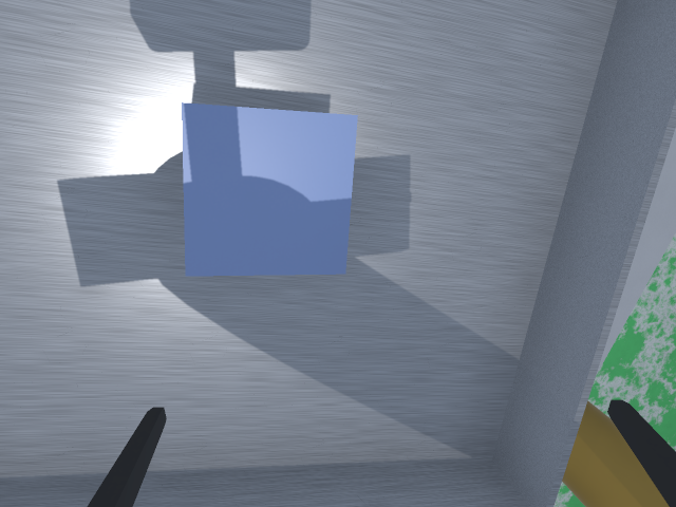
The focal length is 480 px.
measured depth of point column 209, row 225:
6.1 inches.
the bin near column 430, row 295–the cube near column 266, row 190 distance:
4.8 inches.
the cube near column 266, row 190 z-depth:
6.2 inches.
the bin near column 430, row 295 vs point column 622, row 179 farther:
The bin near column 430, row 295.
